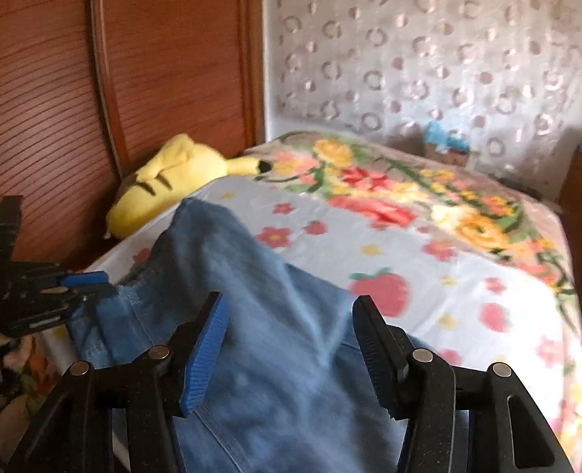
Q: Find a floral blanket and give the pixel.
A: (389, 192)
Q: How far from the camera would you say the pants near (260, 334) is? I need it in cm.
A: 26.8 centimetres
